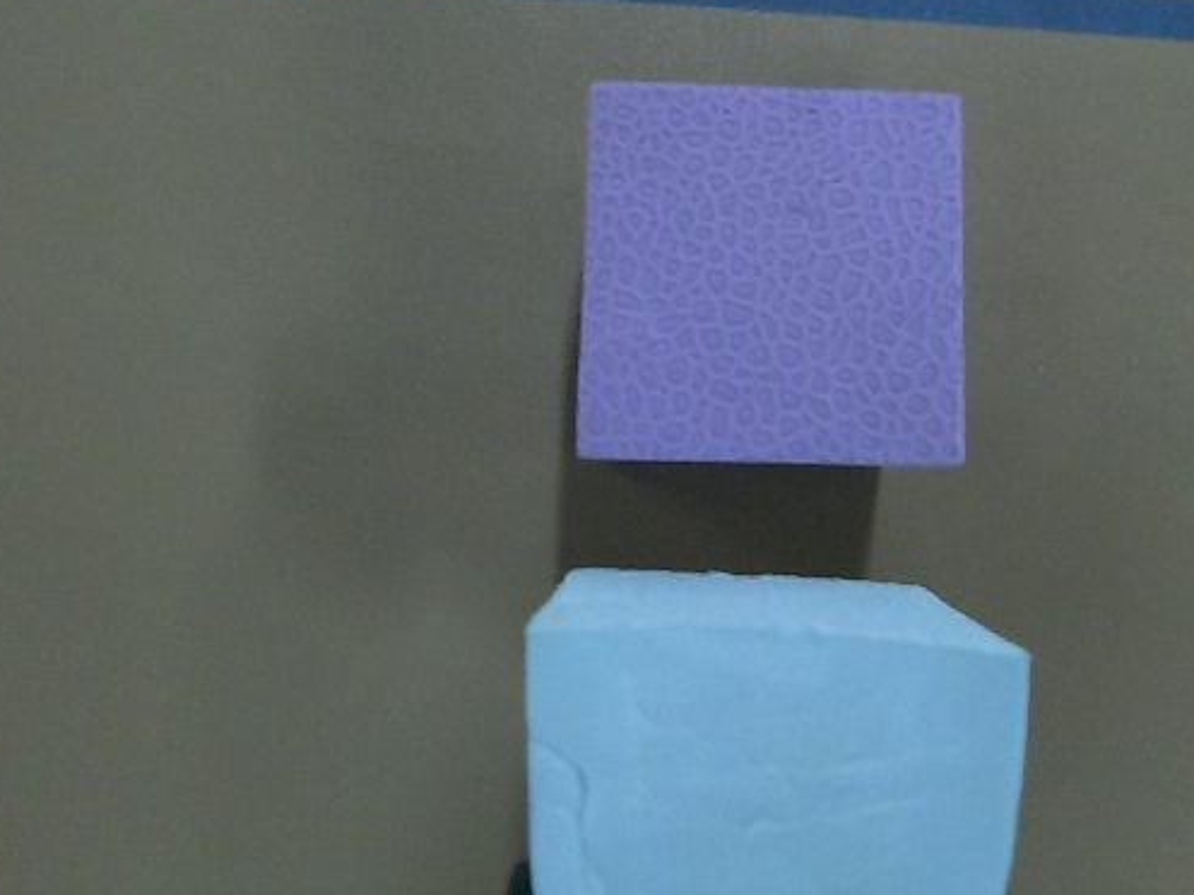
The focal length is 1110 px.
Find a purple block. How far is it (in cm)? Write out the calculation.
Pixel: (773, 275)
Opposite edges: (583, 272), (963, 277)
Size in the image = √((963 - 583)² + (277 - 272)²) = 380 px
Actual size ≈ 6.1 cm
Distance = focal length × actual size / size in the image = 1110 × 6.1 / 380 = 17.8 cm
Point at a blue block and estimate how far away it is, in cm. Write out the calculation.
Pixel: (773, 735)
Opposite edges: (528, 732), (1026, 732)
Size in the image = 1026 - 528 = 498 px
Actual size ≈ 6.2 cm
Distance = focal length × actual size / size in the image = 1110 × 6.2 / 498 = 13.8 cm
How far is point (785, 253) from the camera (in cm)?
17.7
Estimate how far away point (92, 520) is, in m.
0.228
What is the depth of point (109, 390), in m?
0.231
